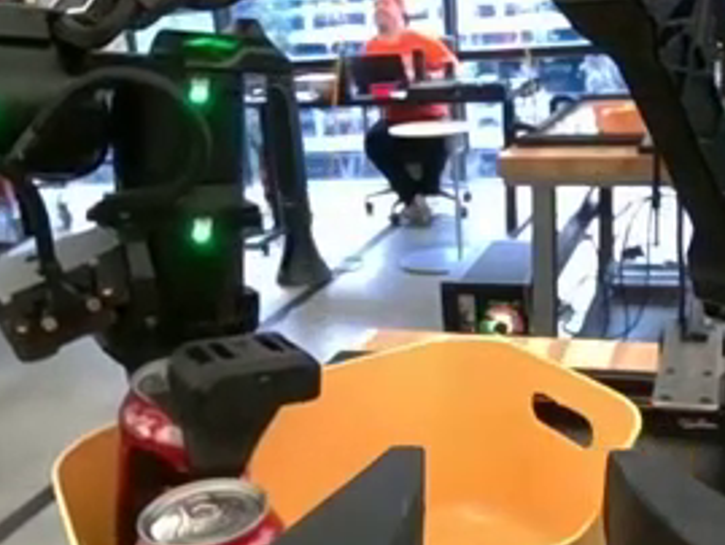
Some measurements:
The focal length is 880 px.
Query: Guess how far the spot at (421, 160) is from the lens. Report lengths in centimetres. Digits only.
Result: 404.5
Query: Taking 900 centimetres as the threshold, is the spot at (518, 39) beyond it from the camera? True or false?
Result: False
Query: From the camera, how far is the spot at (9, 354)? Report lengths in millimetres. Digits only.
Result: 3449
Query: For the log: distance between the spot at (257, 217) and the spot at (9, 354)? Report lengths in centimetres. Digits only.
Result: 333.1
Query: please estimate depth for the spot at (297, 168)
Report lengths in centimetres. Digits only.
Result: 359.2
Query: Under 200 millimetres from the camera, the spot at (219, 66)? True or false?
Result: False
